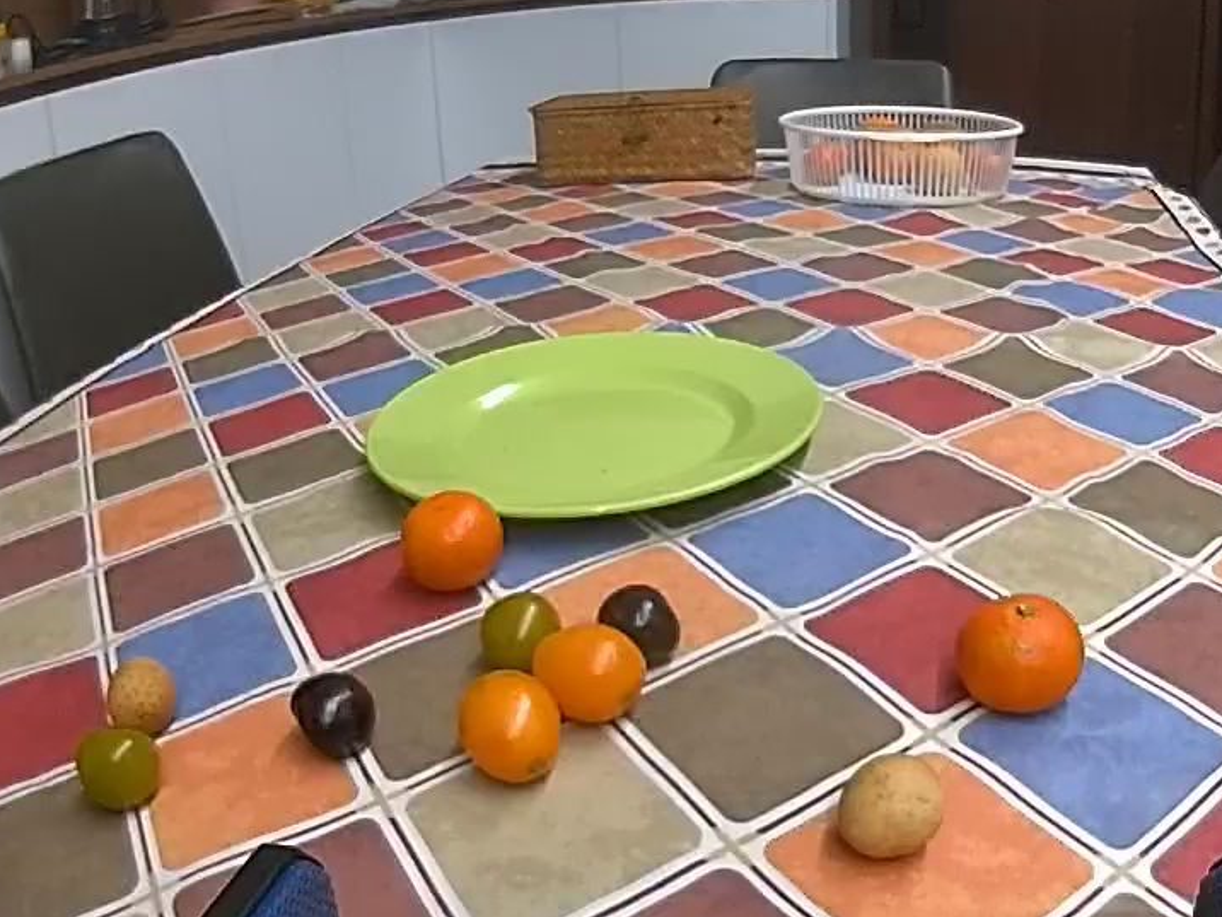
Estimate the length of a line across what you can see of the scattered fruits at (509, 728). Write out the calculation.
Real span ~ 3.3 cm
Edge pixels: (509, 671), (509, 784)
Span in pixels = 784 - 671 = 113 px
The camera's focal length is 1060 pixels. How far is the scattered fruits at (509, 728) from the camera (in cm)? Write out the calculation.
Distance = focal length * real span / span in pixels = 1060 * 3.3 / 113 = 31.0 cm
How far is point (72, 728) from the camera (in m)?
0.32
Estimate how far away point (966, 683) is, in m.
0.33
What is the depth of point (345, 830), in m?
0.29
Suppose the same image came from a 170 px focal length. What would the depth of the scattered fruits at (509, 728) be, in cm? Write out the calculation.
Distance = focal length * real span / span in pixels = 170 * 3.3 / 113 = 5.0 cm
